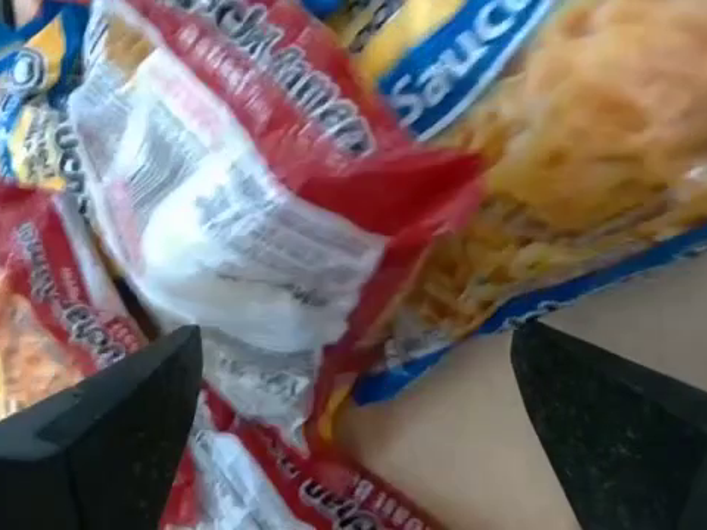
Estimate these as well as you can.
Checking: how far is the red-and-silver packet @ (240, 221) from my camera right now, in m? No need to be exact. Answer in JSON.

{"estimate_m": 0.09}

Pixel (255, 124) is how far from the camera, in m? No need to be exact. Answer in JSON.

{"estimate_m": 0.09}

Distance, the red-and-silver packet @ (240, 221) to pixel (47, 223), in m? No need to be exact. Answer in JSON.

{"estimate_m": 0.12}

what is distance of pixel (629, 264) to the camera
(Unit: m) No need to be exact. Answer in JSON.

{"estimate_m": 0.10}

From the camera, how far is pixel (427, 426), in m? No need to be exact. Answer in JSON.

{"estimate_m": 0.14}

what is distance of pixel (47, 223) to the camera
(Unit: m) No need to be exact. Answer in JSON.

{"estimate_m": 0.16}

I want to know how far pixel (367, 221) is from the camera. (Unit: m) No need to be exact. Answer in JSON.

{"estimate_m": 0.09}

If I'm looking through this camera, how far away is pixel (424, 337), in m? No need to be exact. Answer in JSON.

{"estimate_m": 0.12}

